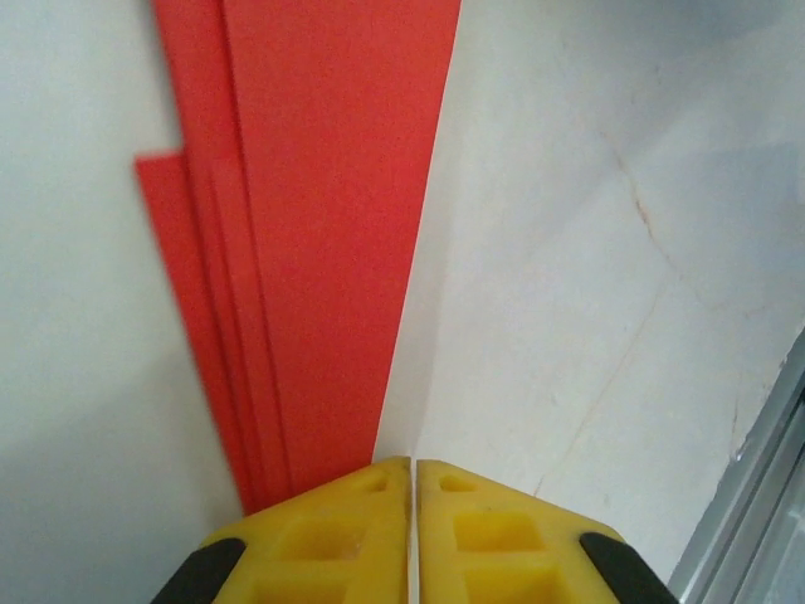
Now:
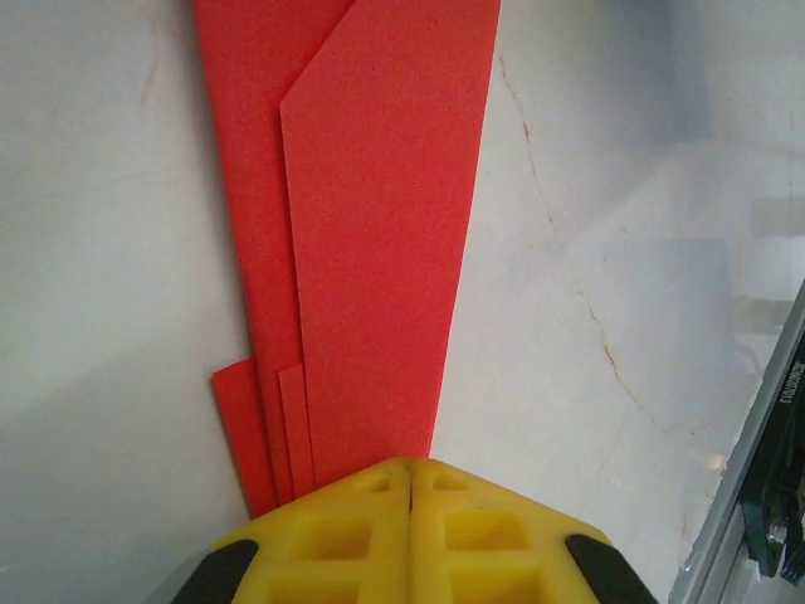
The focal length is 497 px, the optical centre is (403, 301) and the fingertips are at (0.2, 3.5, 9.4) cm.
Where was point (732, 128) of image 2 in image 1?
out of view
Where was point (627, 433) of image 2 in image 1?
[665, 302]
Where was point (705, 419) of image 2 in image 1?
[762, 302]
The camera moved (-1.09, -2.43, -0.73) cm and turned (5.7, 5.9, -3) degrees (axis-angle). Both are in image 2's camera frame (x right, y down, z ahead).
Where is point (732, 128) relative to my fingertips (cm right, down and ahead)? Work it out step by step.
In image 1: out of view, so can't triangulate
Depth ~ 22.1 cm
Right of the camera ~ 14.9 cm
Down from the camera ~ -7.8 cm
From the fingertips = (right, down, depth) - fingertips = (14.9, -7.8, 22.1) - (0.2, 3.5, 9.4) = (14.7, -11.3, 12.7) cm
Would the fingertips close on that exact spot? no
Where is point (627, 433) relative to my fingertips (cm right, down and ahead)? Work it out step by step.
In image 1: (665, 302)
Lens distortion: small
Corrected for the turn = (665, 302) rotated by (-5.7, -5.9, 3) degrees = (603, 362)
Parallax in y = 362 - 433 = -71 px
Pixels from centre = 362 - 301 = 61 px
Depth = (focal length * move down - pixels from centre * move ahead) / parallax = (497 * (-2.43) - 61 * (-0.73)) / (-71) = (-1207.71 - (-44.53)) / (-71) = -1163.18 / (-71) = 16.4 cm
Right of the camera = (x - centre x) * depth / focal length = (627 - 403) * 16.4 / 497 = 7.4 cm
Down from the camera = (y - centre y) * depth / focal length = (433 - 301) * 16.4 / 497 = 4.4 cm
From the fingertips = (right, down, depth) - fingertips = (7.4, 4.4, 16.4) - (0.2, 3.5, 9.4) = (7.2, 0.9, 7.0) cm
Would the fingertips close on that exact spot? no
